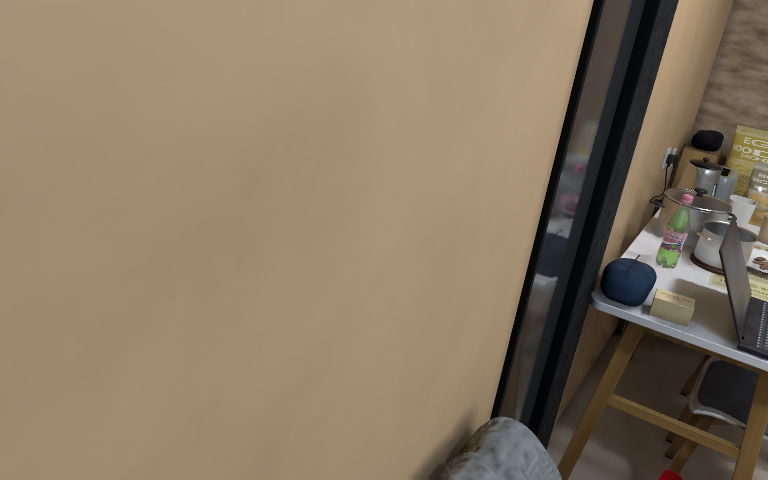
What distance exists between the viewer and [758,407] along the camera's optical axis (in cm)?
180.3

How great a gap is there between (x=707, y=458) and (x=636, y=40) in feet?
5.551

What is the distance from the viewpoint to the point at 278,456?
2.434 feet

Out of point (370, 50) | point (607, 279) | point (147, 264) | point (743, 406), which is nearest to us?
point (147, 264)

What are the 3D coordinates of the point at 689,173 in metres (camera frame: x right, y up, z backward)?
(1.161, 0.253, -2.596)

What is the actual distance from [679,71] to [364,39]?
6.994ft

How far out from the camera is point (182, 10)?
0.436 meters

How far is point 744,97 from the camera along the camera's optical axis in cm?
329.3

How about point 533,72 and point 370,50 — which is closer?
point 370,50

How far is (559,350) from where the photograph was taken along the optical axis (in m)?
1.838

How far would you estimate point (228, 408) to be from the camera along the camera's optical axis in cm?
62.8

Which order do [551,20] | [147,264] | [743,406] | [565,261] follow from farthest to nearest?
[743,406] > [565,261] > [551,20] > [147,264]

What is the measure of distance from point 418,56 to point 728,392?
5.864 ft

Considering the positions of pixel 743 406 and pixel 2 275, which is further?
pixel 743 406

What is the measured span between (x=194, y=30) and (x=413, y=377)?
70.2 cm

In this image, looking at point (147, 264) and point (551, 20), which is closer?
point (147, 264)

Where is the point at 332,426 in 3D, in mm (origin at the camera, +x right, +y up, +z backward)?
(-63, -229, -839)

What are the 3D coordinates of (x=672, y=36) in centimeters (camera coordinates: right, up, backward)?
(87.1, 61.5, -206.4)

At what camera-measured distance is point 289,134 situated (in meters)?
0.575

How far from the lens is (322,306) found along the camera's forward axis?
72.0 cm

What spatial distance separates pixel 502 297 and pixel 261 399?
0.749 m

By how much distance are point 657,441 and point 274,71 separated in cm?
246.4

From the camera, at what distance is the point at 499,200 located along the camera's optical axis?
3.683 ft
